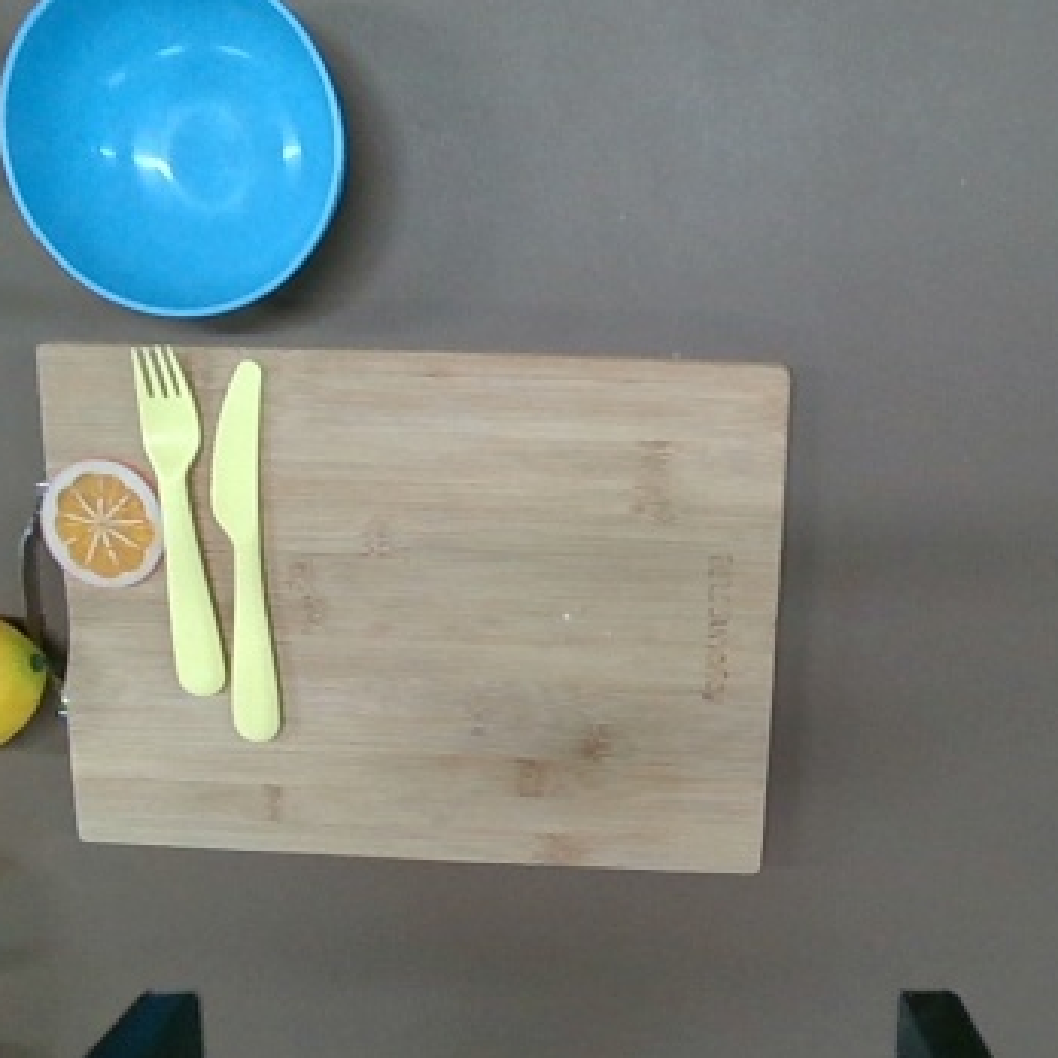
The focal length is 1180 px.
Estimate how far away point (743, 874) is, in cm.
57.2
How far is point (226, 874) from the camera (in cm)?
58.4
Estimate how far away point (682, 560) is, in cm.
53.0
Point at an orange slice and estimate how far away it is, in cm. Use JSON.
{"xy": [104, 518], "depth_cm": 53.1}
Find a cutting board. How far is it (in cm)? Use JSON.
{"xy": [469, 606], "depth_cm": 53.9}
